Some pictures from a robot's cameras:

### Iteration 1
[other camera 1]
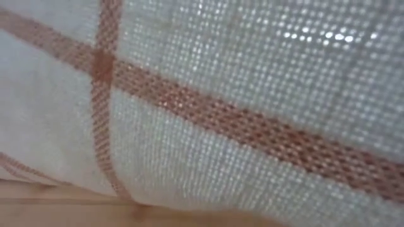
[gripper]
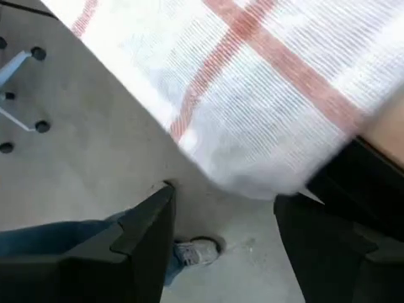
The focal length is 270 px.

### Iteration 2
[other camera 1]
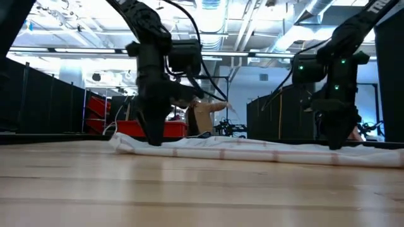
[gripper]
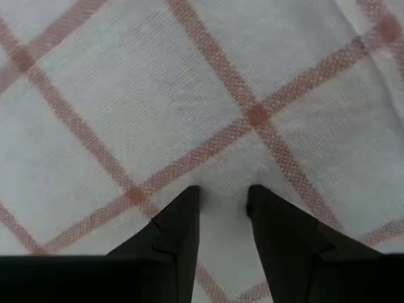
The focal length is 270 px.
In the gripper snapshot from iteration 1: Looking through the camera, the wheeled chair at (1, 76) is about 158 cm away.
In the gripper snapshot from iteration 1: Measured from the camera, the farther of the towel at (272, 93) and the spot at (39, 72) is the spot at (39, 72).
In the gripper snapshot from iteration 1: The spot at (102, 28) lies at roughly 12 cm from the camera.
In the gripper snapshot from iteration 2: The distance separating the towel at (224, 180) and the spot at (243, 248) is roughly 3 cm.
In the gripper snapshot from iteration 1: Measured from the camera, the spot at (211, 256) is 106 cm away.
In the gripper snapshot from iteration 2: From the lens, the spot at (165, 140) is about 10 cm away.
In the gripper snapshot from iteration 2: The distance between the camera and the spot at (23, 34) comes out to 9 cm.
